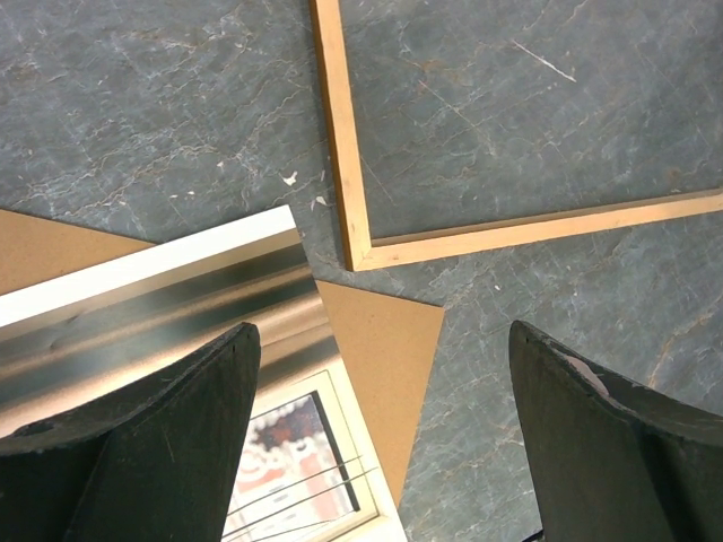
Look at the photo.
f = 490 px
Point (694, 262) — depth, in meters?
Point (694, 262) lies at roughly 0.455 meters from the camera.

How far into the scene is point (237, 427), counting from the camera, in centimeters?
Point (237, 427) has a depth from the camera of 12.7 centimeters.

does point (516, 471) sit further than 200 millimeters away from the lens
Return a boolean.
true

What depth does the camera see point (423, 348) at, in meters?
Point (423, 348) sits 0.373 meters from the camera.

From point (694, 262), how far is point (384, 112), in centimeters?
A string stretched from point (694, 262) to point (384, 112) would measure 34.0 centimeters.

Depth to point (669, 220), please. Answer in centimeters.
Point (669, 220) has a depth from the camera of 44.2 centimeters.

